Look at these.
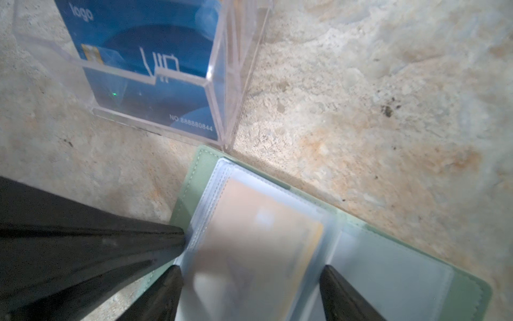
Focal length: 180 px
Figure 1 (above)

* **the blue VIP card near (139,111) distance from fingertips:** 10.8 centimeters
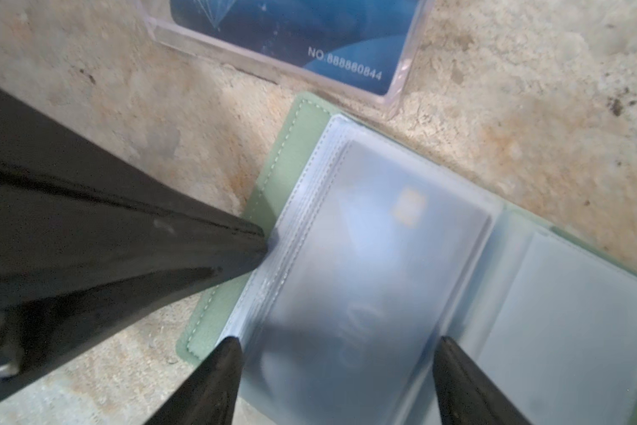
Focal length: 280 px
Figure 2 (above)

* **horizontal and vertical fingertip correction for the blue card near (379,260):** 1.8 centimeters right, 2.3 centimeters up
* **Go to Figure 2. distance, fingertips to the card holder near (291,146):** 6.8 centimeters
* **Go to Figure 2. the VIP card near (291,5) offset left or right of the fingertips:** 1.1 centimeters left
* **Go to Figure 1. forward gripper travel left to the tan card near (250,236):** 0.8 centimeters
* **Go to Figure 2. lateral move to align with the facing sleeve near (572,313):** 8.3 centimeters right
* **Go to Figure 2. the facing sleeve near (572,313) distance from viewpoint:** 9.6 centimeters
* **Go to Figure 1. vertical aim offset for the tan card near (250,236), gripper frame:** 1.8 centimeters up
